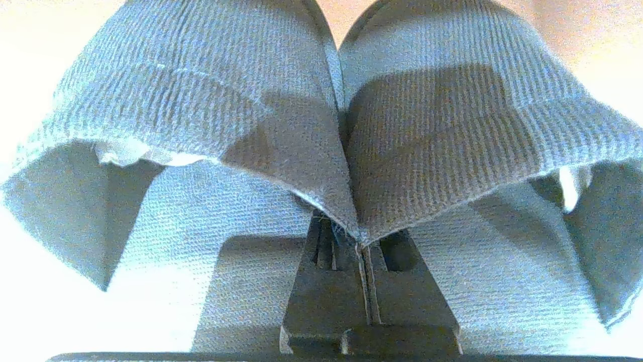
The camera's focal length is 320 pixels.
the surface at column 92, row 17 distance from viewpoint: 10.2 in
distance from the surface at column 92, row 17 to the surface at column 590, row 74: 16.3 in
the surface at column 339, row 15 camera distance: 10.8 in
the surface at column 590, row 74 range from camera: 10.5 in
